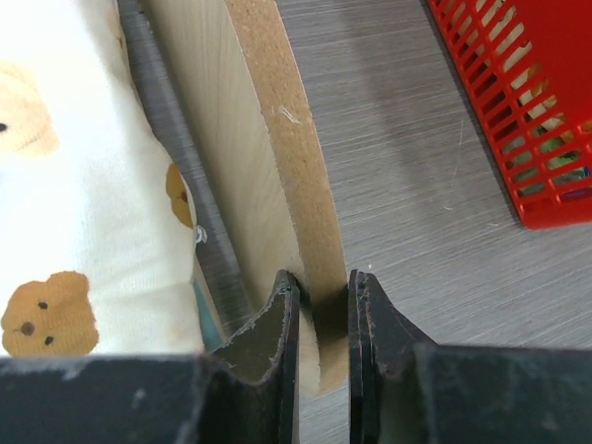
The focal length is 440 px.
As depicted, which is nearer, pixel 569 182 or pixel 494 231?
pixel 569 182

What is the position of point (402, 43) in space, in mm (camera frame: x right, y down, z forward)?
(107, -178, 428)

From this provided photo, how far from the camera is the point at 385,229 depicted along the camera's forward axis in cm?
37.9

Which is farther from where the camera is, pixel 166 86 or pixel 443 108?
pixel 443 108

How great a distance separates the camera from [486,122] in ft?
1.305

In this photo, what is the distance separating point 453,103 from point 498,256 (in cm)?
15.6

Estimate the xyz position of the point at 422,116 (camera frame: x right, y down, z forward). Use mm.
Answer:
(122, -102, 412)

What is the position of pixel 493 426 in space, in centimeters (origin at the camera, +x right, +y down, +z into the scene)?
(1.4, 1.5, 2.9)

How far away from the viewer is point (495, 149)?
397 mm

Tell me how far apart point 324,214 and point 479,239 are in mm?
324

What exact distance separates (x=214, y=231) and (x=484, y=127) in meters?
0.267

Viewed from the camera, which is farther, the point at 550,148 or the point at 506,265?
the point at 506,265

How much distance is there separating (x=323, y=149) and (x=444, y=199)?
0.397 feet

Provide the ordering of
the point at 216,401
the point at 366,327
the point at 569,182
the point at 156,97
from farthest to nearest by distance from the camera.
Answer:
1. the point at 156,97
2. the point at 569,182
3. the point at 366,327
4. the point at 216,401

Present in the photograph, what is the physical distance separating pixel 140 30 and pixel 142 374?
1.312 ft

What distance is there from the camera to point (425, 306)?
0.368 m

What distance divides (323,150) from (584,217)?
0.219 meters

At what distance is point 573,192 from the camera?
0.326m

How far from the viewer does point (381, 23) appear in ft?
1.407

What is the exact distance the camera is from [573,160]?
31.7cm

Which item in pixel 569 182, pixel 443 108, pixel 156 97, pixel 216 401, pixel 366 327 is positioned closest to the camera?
pixel 216 401

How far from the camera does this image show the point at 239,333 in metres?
0.095

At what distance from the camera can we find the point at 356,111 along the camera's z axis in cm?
40.2
